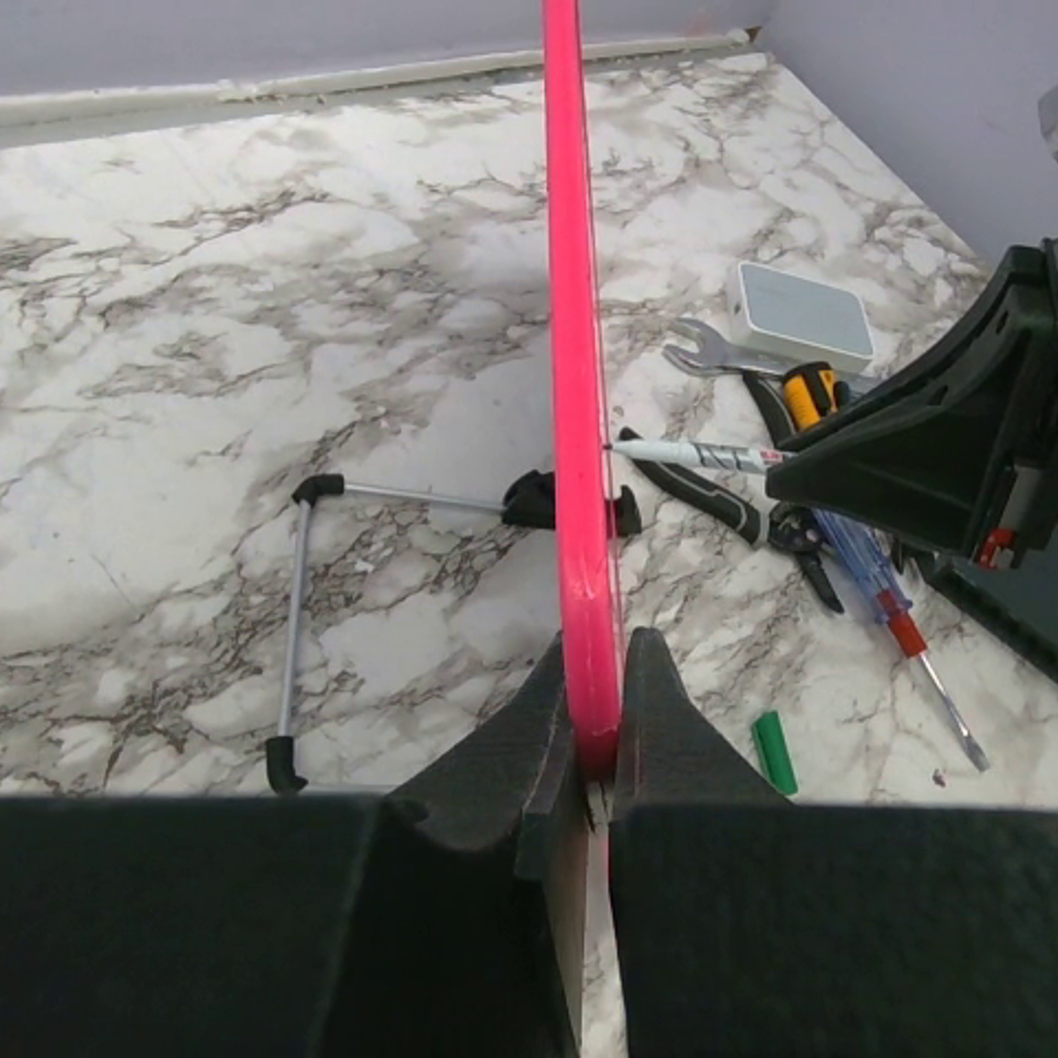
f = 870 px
how long the small white box near column 792, row 318 in real life
Use inches.
approximately 4.2 in
Give me the direct distance from the green marker near column 768, row 737 to the small white box near column 792, row 318. Use inches.
approximately 11.9 in
